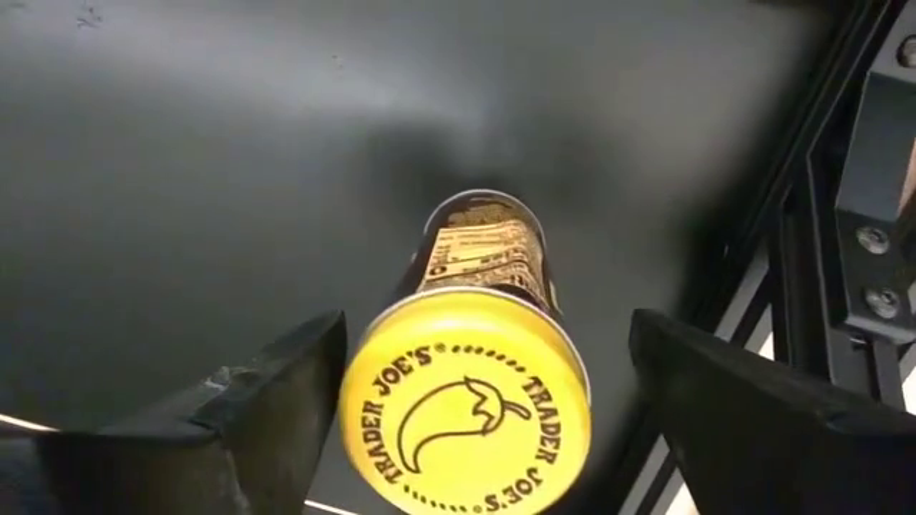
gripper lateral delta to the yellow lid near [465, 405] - Left by 0.9 cm
